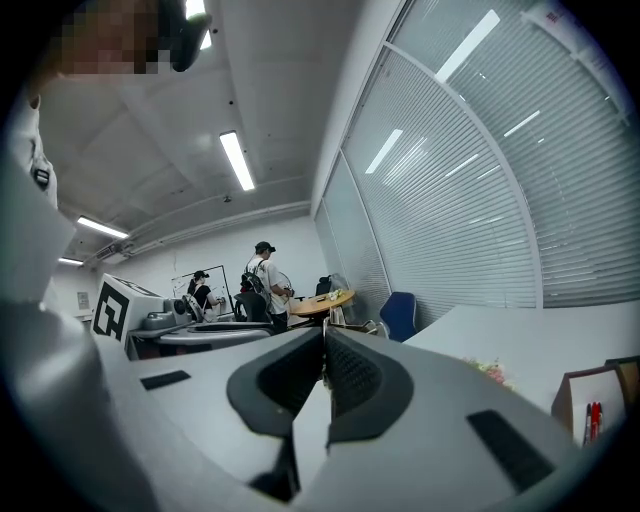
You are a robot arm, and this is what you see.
Quick one: depth of the spot at column 371, row 226? Round it. Write numbers in words. one hundred thirty-nine centimetres
camera to the spot at column 367, row 201 longer than camera to the spot at column 229, row 164? True or false? false
Which is the more faraway one, the spot at column 269, row 240 or the spot at column 344, row 253? the spot at column 269, row 240
Determine the distance from the spot at column 229, row 164 to the spot at column 343, row 251. Round it. Write numbers in words. two hundred eighty-six centimetres
How much distance separates the camera from the spot at column 343, row 251? Round it. Write numbers in words. two hundred twenty-eight centimetres
